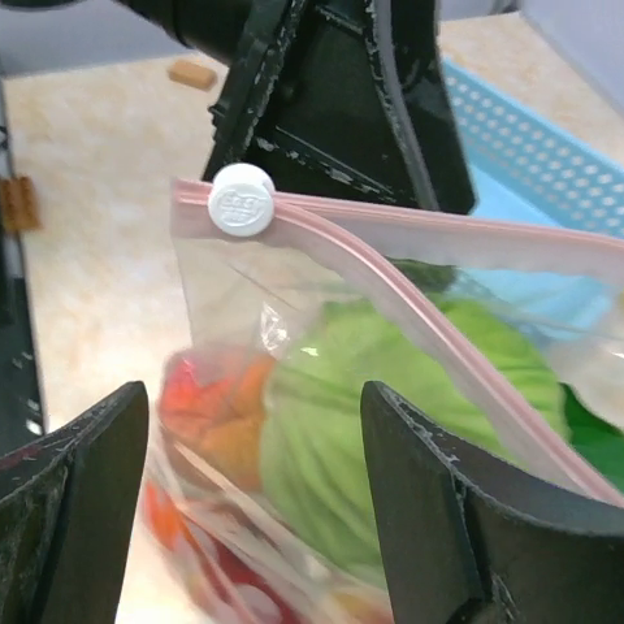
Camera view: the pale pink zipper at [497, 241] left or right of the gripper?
right

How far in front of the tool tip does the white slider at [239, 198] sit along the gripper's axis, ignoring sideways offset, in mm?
35 mm

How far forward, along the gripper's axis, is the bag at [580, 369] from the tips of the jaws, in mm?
193 mm

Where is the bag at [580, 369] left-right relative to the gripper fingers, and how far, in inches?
10.7 in to the right

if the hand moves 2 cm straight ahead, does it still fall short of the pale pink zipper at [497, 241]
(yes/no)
yes

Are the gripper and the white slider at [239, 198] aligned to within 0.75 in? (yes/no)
no

